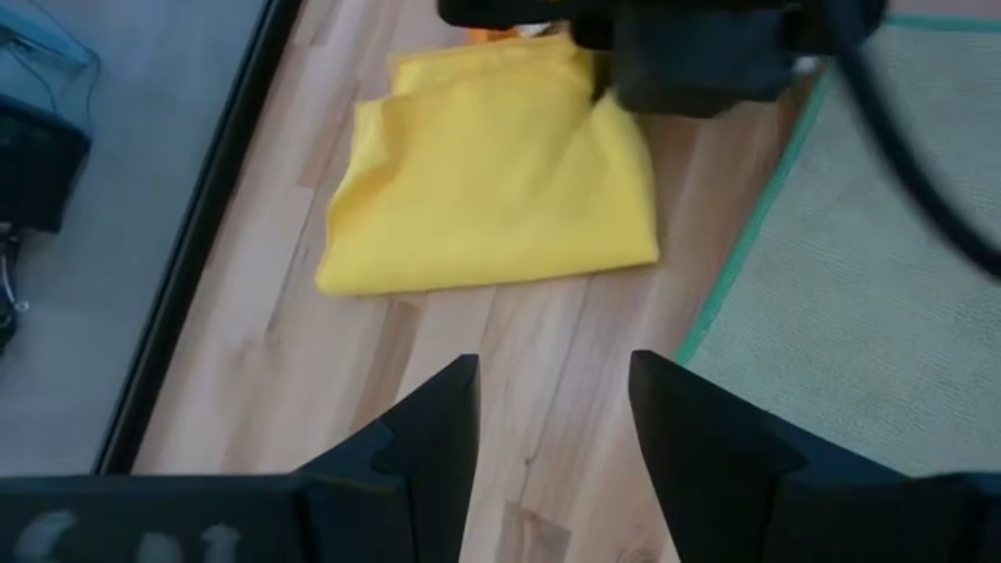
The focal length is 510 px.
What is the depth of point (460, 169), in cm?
32.1
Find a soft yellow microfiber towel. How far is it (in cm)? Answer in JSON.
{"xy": [495, 194], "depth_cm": 30.8}
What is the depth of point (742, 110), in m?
0.266
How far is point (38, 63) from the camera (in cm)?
222.4
